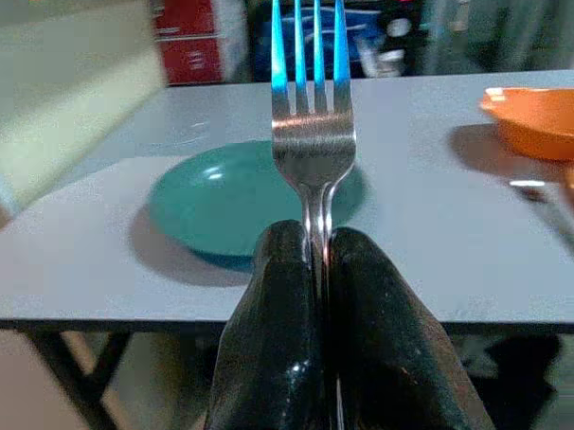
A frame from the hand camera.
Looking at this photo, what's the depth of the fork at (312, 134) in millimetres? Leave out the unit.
113
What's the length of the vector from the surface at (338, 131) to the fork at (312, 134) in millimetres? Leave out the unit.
8
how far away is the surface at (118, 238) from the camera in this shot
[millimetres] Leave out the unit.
380
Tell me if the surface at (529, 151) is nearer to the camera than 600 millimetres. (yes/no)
Yes
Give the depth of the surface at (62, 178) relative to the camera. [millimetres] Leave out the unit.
509
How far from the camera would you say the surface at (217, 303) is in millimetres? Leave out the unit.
299
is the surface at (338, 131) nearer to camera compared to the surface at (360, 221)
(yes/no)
Yes
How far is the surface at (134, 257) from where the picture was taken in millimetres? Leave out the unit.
355
